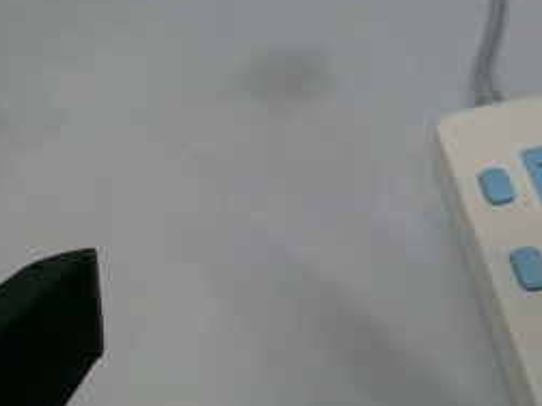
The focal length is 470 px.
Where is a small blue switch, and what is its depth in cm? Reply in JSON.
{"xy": [530, 264], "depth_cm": 19.0}
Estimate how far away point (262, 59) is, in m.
0.328
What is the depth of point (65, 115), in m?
0.343
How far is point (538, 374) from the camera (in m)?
0.171
